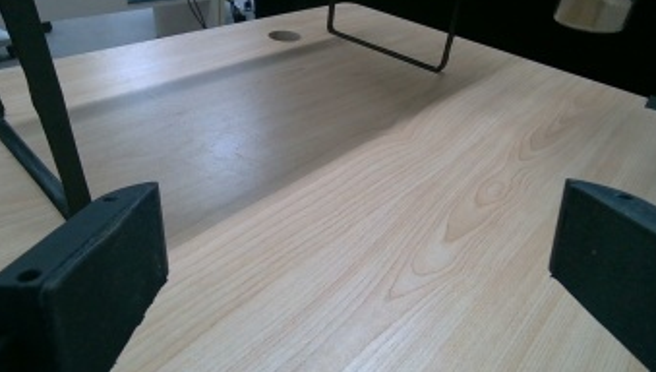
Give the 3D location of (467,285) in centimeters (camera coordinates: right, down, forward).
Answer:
(10.7, 7.7, 33.1)

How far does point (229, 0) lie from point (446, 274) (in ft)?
6.143

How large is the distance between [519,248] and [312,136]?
243 millimetres

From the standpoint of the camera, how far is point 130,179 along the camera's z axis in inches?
15.17

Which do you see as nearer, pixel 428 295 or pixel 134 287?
pixel 134 287

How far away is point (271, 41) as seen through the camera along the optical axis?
731mm

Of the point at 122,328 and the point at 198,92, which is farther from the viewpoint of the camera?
the point at 198,92

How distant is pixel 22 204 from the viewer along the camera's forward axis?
1.123 feet

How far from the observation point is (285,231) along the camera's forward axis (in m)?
0.355

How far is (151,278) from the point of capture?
85 millimetres

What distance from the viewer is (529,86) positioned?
687 mm

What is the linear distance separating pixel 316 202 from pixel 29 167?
26.5 centimetres

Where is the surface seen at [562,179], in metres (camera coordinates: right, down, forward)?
(0.256, -0.008, 0.469)

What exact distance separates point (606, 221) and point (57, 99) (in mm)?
236

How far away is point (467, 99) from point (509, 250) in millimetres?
309

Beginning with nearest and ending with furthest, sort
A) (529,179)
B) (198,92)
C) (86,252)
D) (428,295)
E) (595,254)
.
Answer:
(86,252) < (595,254) < (428,295) < (529,179) < (198,92)

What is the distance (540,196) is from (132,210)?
444 millimetres

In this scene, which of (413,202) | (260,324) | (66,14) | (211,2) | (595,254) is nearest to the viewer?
(595,254)

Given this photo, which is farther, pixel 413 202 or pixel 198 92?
pixel 198 92

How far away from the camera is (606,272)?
85 millimetres

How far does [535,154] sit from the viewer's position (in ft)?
1.675

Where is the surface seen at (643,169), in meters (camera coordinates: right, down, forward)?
(0.372, -0.020, 0.507)

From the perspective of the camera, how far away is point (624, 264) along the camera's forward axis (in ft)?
0.267
